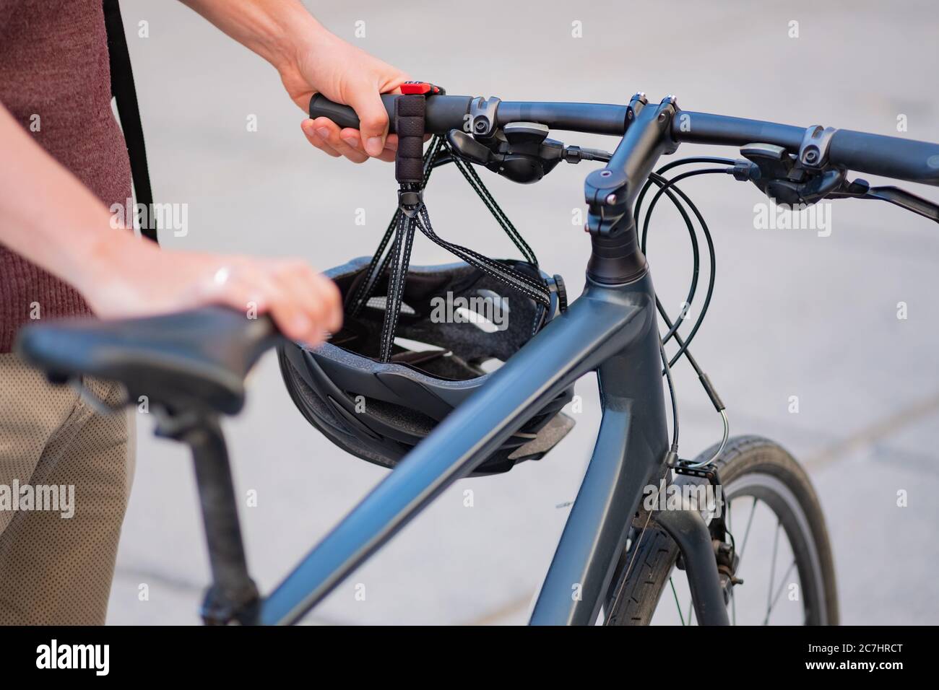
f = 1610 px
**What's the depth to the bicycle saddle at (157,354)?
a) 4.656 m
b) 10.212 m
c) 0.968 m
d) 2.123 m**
c)

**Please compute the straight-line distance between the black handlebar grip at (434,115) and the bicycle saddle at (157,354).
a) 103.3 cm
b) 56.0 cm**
b)

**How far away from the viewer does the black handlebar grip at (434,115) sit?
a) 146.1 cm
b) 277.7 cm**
a)

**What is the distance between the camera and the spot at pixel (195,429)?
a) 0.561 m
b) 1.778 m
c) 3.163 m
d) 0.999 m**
d)

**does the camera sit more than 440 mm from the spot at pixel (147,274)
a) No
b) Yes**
b)

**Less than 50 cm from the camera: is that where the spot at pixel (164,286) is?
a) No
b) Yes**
a)

